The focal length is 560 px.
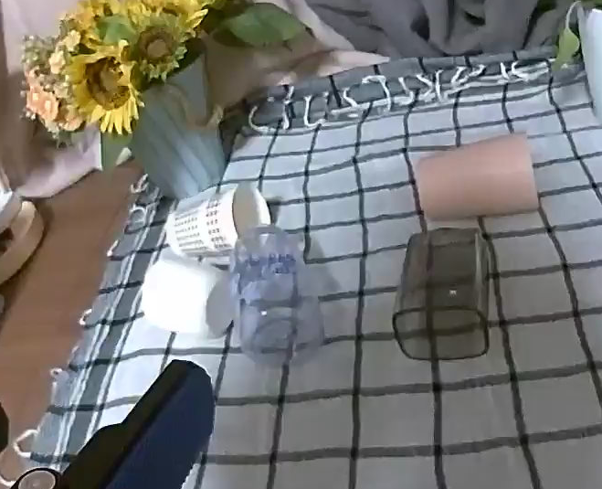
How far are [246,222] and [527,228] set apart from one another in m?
0.27

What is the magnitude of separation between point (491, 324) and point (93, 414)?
1.158 ft

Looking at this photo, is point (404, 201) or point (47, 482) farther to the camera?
point (404, 201)

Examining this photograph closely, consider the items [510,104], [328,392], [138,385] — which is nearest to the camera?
[328,392]

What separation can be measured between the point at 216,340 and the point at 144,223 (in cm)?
25.1

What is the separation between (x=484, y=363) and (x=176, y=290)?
25.6 centimetres

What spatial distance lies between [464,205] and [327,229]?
0.14 meters

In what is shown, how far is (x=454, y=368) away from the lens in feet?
1.28

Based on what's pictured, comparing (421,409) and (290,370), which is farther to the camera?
(290,370)

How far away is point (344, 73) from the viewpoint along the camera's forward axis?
0.73 metres

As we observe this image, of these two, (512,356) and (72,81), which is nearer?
(512,356)

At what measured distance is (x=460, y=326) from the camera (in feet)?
1.36

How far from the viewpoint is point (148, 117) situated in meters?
0.61

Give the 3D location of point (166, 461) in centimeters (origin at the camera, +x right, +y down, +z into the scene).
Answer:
(-2.6, 3.8, 9.4)

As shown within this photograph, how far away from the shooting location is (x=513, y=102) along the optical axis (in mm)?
644

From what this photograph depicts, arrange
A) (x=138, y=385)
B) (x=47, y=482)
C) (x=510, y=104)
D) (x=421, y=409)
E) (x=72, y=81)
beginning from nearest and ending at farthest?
(x=47, y=482), (x=421, y=409), (x=138, y=385), (x=72, y=81), (x=510, y=104)

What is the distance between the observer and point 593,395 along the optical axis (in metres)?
0.33

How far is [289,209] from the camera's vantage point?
0.61 meters

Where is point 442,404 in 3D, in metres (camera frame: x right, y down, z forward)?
(0.094, 0.112, 0.372)

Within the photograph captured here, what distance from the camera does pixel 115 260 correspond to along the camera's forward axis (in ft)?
2.12

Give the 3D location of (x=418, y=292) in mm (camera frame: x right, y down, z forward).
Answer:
(85, 36, 405)

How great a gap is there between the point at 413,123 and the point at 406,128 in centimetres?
1.2

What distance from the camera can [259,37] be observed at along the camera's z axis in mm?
626
